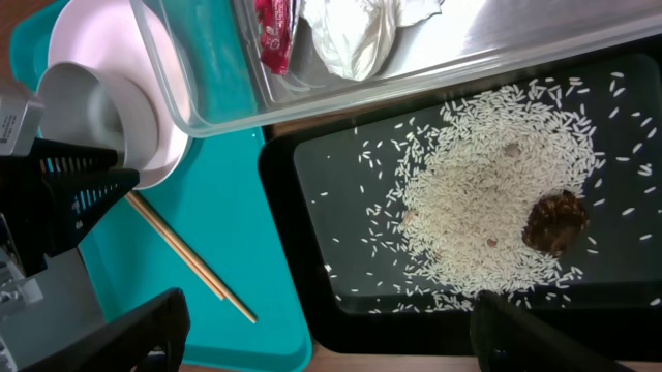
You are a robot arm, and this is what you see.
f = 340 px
Relative to the end effector, the plate at (95, 39) falls on the left.
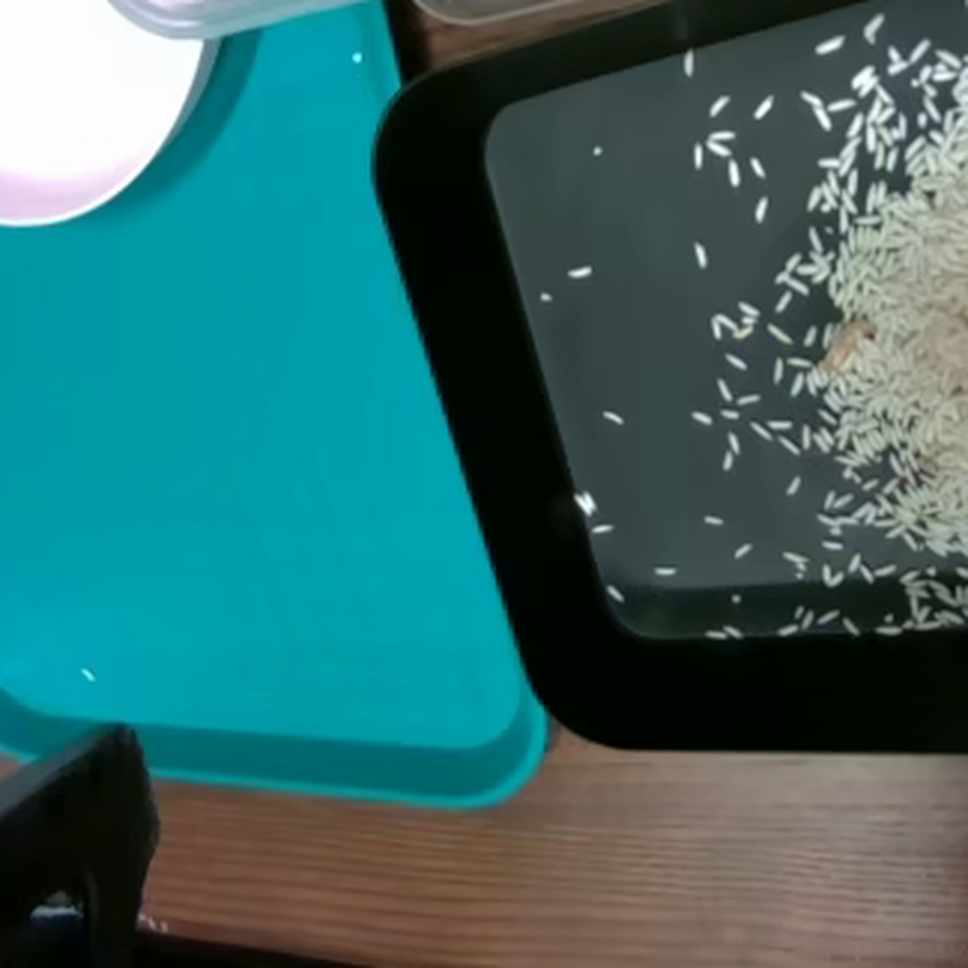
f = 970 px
Relative to the end effector, the teal tray at (118, 389) falls on the left.
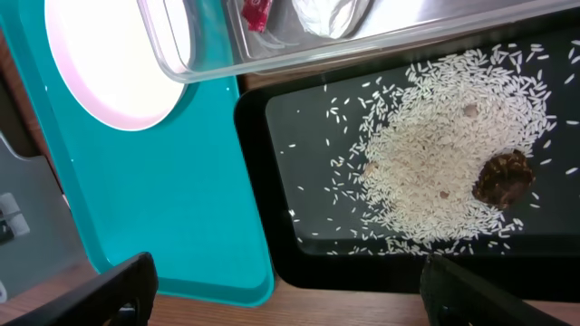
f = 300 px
Relative to the end effector, the black tray at (535, 272) falls on the right.
